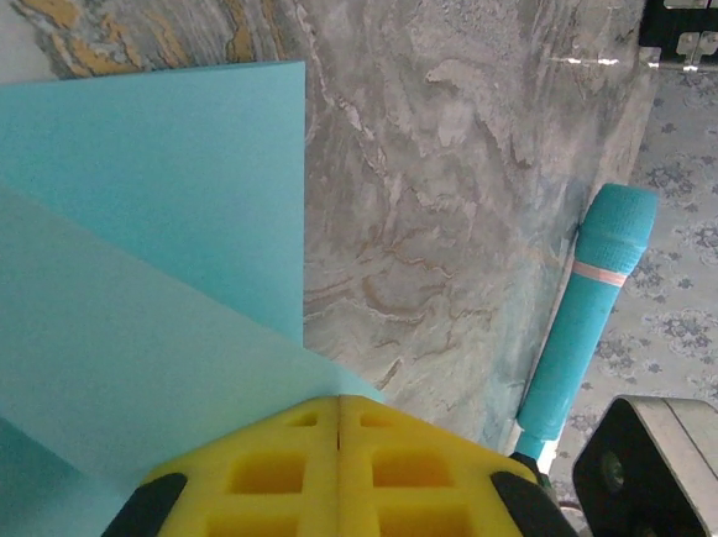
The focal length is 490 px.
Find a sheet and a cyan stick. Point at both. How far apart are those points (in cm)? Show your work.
Sheet: pixel (113, 253), depth ≈ 6.0 cm
Cyan stick: pixel (582, 303), depth ≈ 35.5 cm
Difference in the image plane ≈ 21.8 cm
Depth difference = 35.5 - 6.0 = 29.5 cm
Distance = √(difference in the image plane² + depth difference²) = √(21.8² + 29.5²) = 36.7 cm
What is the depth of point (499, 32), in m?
0.166
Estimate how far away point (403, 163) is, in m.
0.140
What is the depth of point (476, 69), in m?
0.159
